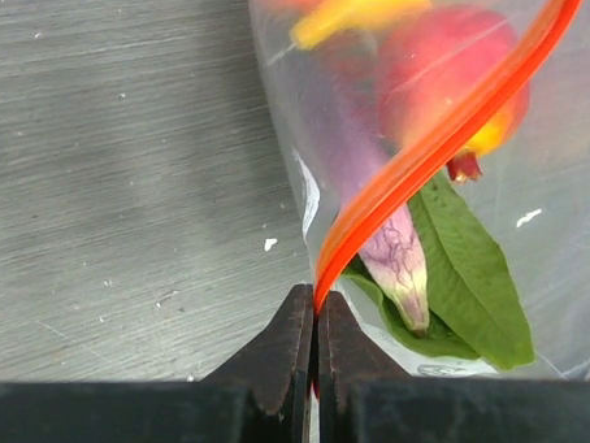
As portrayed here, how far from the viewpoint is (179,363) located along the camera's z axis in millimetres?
333

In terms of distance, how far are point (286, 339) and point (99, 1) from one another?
0.282m

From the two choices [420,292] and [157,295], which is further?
[157,295]

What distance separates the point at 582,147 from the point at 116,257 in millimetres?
411

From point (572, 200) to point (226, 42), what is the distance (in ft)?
1.113

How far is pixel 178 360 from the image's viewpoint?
13.09 inches

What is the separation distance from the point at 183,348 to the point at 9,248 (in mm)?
119

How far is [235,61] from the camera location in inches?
13.32

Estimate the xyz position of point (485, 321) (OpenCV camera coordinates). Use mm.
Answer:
(78, 41, 204)

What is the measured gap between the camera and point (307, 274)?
362mm

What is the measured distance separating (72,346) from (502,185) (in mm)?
350

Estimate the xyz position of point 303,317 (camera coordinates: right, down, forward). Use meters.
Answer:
(0.002, 0.022, 0.116)

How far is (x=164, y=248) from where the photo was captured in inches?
12.88

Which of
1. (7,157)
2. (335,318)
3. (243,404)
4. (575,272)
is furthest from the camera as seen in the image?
(575,272)

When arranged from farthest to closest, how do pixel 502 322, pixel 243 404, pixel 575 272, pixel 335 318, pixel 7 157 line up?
1. pixel 575 272
2. pixel 7 157
3. pixel 502 322
4. pixel 335 318
5. pixel 243 404

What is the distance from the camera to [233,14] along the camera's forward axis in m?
0.336

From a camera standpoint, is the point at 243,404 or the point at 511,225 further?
the point at 511,225

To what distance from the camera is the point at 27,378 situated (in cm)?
30.2

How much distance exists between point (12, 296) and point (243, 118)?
0.577 ft

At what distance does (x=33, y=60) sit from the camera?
298 millimetres

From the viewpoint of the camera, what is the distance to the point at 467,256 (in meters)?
0.215

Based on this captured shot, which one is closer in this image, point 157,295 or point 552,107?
point 157,295

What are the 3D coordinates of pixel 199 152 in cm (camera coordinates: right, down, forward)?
(-6.1, -4.4, 33.2)
